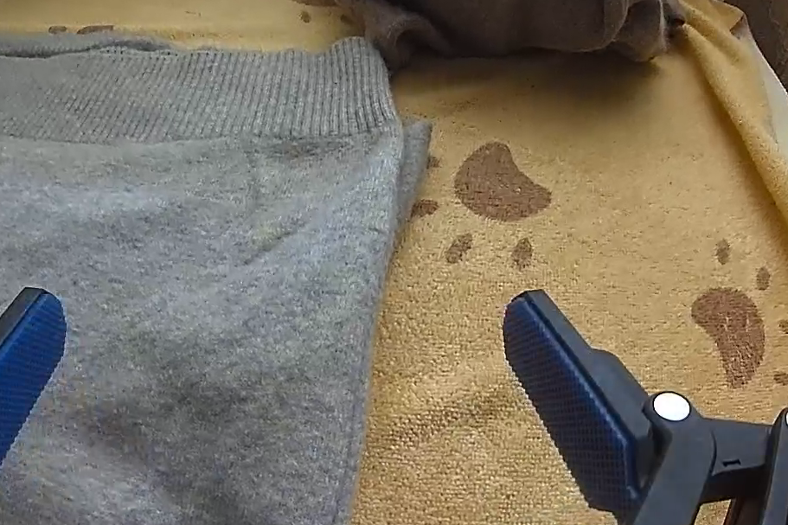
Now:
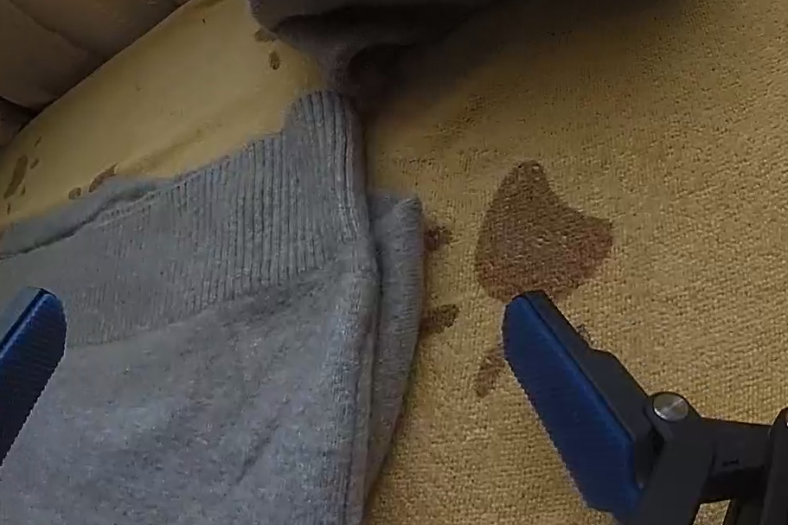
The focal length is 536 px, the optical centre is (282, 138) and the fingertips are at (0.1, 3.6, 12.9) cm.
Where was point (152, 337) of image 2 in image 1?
[148, 147]
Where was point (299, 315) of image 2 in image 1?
[323, 162]
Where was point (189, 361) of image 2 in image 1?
[199, 169]
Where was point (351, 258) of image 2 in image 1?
[392, 133]
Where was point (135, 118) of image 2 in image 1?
[144, 1]
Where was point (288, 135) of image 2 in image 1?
[330, 56]
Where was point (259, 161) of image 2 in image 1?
[297, 63]
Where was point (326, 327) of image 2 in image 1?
[358, 170]
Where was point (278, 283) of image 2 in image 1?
[309, 136]
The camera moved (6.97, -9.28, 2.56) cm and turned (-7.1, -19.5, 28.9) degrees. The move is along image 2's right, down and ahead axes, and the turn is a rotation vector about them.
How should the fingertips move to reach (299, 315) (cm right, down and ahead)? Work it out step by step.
In image 1: (323, 162)
Lens distortion: small
With the camera's turn undone = (323, 162) rotated by (7.1, 19.5, -28.9) degrees = (502, 23)
Shift in y = 23 - 315 = -292 px
Pixels from centre = 23 - 138 = -115 px
Depth = (focal length × move down - pixels from centre × move ahead) / shift = (536 × (-9.28) - (-115) × 2.56) / (-292) = (-4974.08 - (-294.4)) / (-292) = -4679.68 / (-292) = 16.0 cm
Right of the camera ≈ 0.5 cm
Down from the camera ≈ 5.5 cm
Offset = (right, down, depth) - fingertips = (0.5, 5.5, 16.0) - (0.1, 3.6, 12.9) = (0.4, 1.9, 3.1) cm
Between the fingers? no
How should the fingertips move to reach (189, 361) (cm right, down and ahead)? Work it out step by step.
In image 1: (199, 169)
Lens distortion: large, but it mostly cancels out here
With the camera's turn undone = (199, 169) rotated by (7.1, 19.5, -28.9) degrees = (385, 95)
Shift in y = 95 - 361 = -266 px
Pixels from centre = 95 - 138 = -43 px
Depth = (focal length × move down - pixels from centre × move ahead) / shift = (536 × (-9.28) - (-43) × 2.56) / (-266) = (-4974.08 - (-110.08)) / (-266) = -4864 / (-266) = 18.3 cm
Right of the camera ≈ -3.4 cm
Down from the camera ≈ 8.2 cm
Offset = (right, down, depth) - fingertips = (-3.4, 8.2, 18.3) - (0.1, 3.6, 12.9) = (-3.5, 4.6, 5.4) cm
Between the fingers? no
